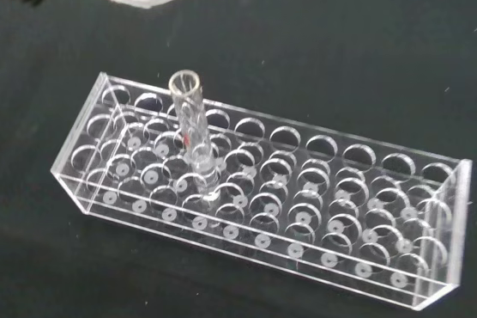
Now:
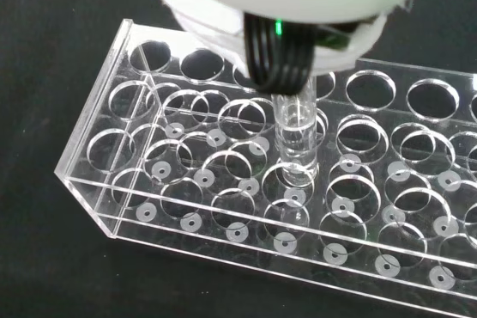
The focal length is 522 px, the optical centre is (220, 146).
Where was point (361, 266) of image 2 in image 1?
[246, 240]
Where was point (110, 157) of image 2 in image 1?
[86, 162]
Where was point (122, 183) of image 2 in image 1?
[94, 178]
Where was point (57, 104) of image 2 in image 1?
[54, 118]
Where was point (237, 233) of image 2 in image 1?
[169, 215]
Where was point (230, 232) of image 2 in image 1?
[164, 214]
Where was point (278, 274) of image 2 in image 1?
[193, 243]
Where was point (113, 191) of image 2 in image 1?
[87, 184]
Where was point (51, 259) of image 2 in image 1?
[44, 225]
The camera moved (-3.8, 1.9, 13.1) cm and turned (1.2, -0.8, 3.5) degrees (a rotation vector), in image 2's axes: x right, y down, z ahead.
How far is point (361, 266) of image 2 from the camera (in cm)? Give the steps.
Same point in image 1: (246, 240)
Lens distortion: small
With the camera's turn undone = (246, 240) rotated by (-1.2, 0.8, -3.5) degrees = (259, 249)
Parallax in x = 259 - 361 = -102 px
Pixels from centre = 259 - 220 = 39 px
Depth = (focal length · move right - pixels from centre · move ahead) / parallax = (522 · (-3.8) - 39 · 13.1) / (-102) = (-1983.6 - 510.9) / (-102) = -2494.5 / (-102) = 24.5 cm
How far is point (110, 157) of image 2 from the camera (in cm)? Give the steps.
Same point in image 1: (86, 162)
Lens distortion: small
With the camera's turn undone = (86, 162) rotated by (-1.2, 0.8, -3.5) degrees = (95, 181)
Parallax in y = 181 - 157 = 24 px
Pixels from centre = 181 - 146 = 35 px
Depth = (focal length · move down - pixels from centre · move ahead) / parallax = (522 · 1.9 - 35 · 13.1) / 24 = (991.8 - 458.5) / 24 = 533.3 / 24 = 22.2 cm
